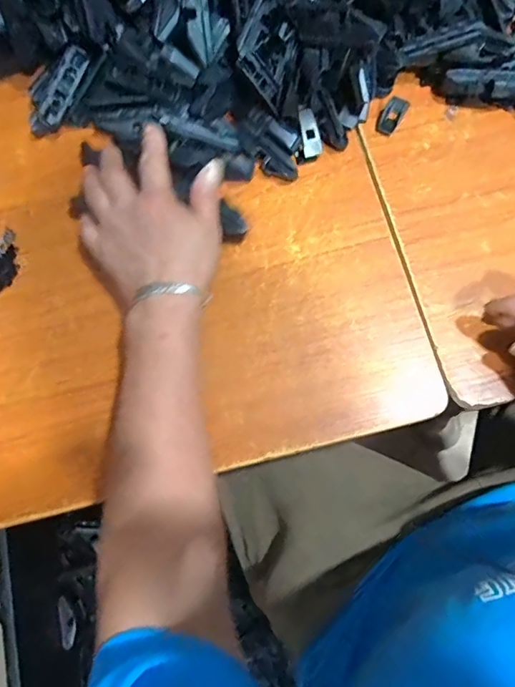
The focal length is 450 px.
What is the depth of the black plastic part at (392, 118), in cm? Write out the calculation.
Opposite edges: (402, 98), (380, 133)
Actual size ≈ 3.8 cm
Size in pixels = √((402 − 380)² + (133 − 98)²) = 41 px
Distance from the camera = focal length × actual size / size in pixels = 450 × 3.8 / 41 = 41.7 cm
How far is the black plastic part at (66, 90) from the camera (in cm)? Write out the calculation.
Opposite edges: (92, 53), (34, 136)
Actual size ≈ 9.3 cm
Size in pixels = √((92 − 34)² + (136 − 53)²) = 101 px
Distance from the camera = focal length × actual size / size in pixels = 450 × 9.3 / 101 = 41.4 cm
